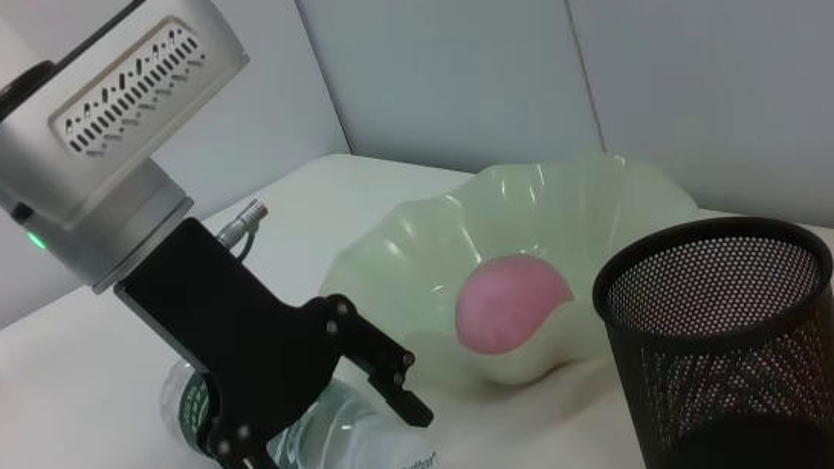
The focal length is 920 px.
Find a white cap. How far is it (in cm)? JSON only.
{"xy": [404, 460], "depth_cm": 40.2}
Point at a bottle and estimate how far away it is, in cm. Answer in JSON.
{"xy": [353, 454], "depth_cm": 42.1}
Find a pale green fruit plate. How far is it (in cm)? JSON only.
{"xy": [570, 213], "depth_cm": 60.2}
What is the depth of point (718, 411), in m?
0.321
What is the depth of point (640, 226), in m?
0.541
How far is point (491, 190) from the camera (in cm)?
62.4
